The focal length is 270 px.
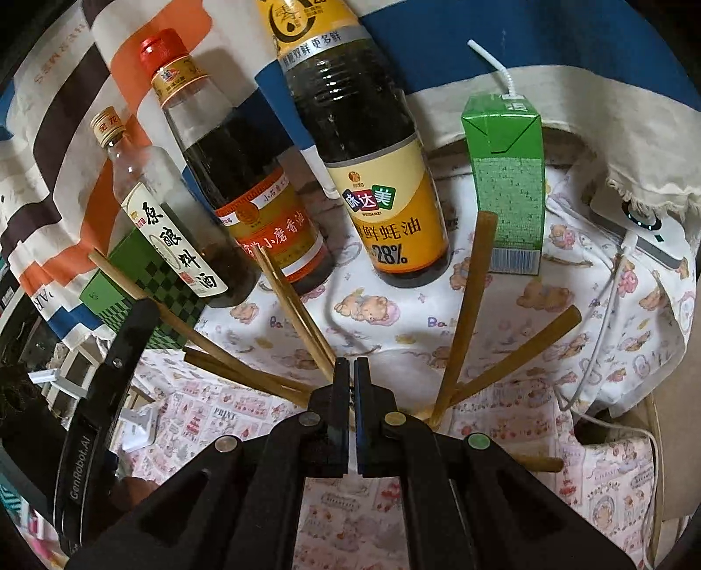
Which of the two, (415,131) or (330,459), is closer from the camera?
(330,459)

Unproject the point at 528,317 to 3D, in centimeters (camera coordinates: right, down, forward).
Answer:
(12.5, 1.5, 15.9)

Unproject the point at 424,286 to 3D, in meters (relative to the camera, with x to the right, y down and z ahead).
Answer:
(0.052, -0.007, 0.184)

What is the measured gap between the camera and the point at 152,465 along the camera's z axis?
320 mm

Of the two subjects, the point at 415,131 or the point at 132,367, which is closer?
the point at 132,367

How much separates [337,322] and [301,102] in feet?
0.499

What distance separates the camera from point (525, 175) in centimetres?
10.5

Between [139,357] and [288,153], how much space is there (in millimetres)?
184

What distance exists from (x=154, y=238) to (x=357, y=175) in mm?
208

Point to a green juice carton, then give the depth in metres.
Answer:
(508, 184), 0.114 metres

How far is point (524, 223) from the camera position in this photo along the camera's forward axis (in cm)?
12.6

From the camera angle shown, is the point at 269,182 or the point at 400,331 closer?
the point at 269,182

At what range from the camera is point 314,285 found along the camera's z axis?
0.749 ft

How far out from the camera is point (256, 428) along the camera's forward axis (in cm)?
32.0

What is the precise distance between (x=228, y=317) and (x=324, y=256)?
4.84 inches

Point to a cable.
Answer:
(610,305)

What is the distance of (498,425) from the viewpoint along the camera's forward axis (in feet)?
0.705

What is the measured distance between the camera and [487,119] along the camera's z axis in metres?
0.094

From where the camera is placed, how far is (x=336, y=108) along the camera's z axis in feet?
0.346
